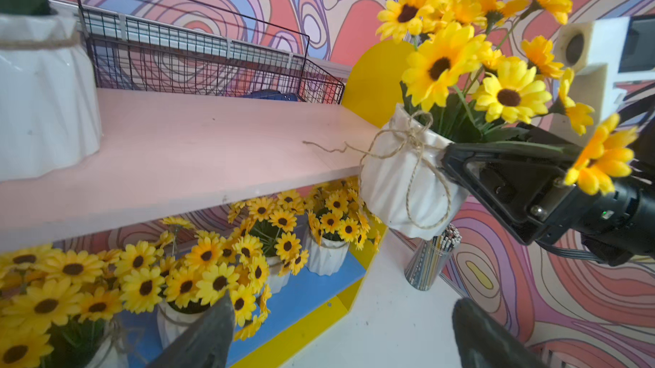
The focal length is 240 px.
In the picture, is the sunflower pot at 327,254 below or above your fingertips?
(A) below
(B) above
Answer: B
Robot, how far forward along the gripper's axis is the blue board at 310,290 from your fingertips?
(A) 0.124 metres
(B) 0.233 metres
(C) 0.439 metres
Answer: B
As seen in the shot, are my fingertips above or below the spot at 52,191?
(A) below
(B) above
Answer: A
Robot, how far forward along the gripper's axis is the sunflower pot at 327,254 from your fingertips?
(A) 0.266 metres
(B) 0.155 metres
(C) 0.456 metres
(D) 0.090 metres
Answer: A
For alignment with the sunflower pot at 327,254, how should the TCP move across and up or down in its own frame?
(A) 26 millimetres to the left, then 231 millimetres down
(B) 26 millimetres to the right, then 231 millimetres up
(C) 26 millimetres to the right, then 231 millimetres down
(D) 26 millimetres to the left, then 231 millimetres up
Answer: A
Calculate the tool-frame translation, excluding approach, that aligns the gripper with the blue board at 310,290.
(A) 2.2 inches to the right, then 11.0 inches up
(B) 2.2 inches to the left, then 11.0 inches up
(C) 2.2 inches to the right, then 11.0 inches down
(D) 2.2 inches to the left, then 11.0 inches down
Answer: D
